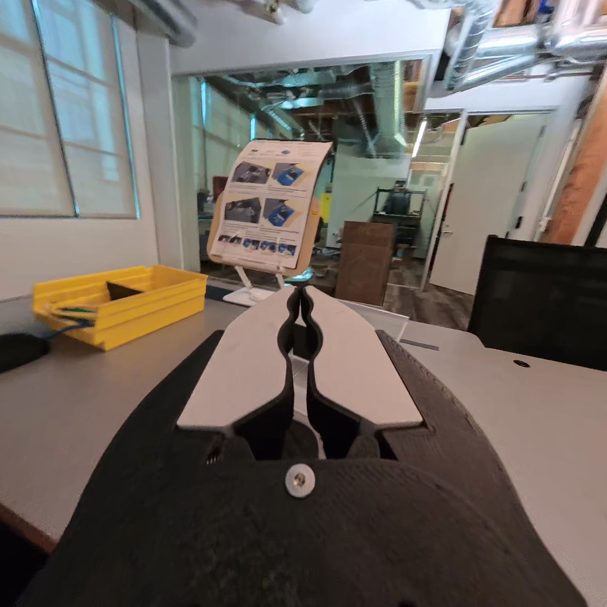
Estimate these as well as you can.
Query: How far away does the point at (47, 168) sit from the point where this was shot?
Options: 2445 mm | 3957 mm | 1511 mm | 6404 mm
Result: 2445 mm
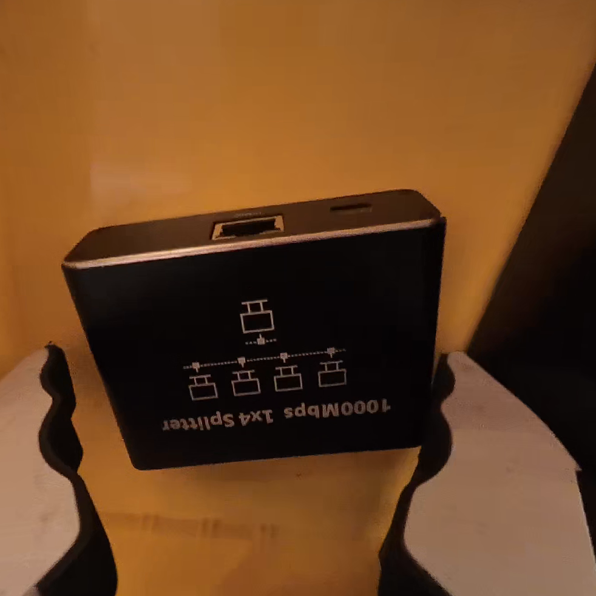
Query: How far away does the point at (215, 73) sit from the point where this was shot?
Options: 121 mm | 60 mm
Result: 121 mm
